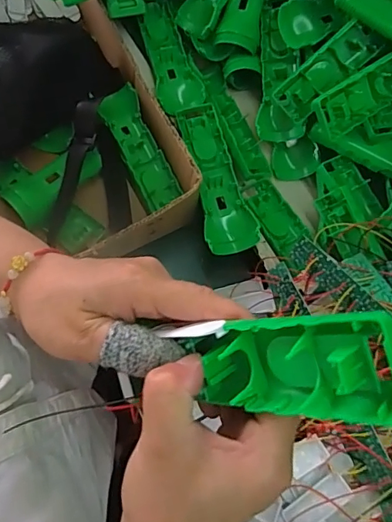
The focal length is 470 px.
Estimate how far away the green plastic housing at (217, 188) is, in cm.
48.7
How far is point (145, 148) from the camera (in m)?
0.488
